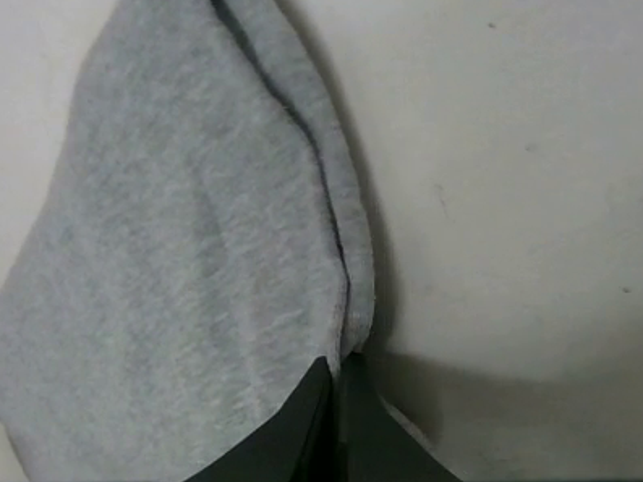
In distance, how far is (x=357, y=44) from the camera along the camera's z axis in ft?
0.450

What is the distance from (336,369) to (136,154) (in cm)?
9.8

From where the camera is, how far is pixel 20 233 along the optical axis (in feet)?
1.180

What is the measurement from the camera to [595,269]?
0.106 meters

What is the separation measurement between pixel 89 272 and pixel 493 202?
0.183 m

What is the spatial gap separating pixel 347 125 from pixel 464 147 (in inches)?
1.27

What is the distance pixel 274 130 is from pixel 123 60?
65 millimetres

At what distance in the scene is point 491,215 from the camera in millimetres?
120

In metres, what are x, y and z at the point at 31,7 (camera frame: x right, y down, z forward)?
(-0.116, -0.094, 0.270)

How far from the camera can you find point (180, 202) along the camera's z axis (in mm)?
188

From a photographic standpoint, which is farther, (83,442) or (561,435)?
(83,442)

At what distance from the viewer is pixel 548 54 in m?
0.105

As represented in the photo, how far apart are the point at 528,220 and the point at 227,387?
0.115 metres

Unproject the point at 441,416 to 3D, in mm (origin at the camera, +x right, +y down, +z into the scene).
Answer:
(27, 40, 142)

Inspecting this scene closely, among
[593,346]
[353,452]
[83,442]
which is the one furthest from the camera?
[83,442]

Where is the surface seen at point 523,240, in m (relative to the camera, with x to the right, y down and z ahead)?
(0.037, 0.000, 0.116)

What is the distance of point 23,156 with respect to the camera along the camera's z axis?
322 millimetres

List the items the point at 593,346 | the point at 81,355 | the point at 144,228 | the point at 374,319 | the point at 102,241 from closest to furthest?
the point at 593,346 < the point at 374,319 < the point at 144,228 < the point at 102,241 < the point at 81,355

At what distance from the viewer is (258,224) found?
16.3 cm

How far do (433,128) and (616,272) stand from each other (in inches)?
1.77

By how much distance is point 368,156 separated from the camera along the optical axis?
142 mm

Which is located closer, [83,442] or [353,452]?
[353,452]

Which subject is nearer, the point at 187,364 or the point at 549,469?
the point at 549,469
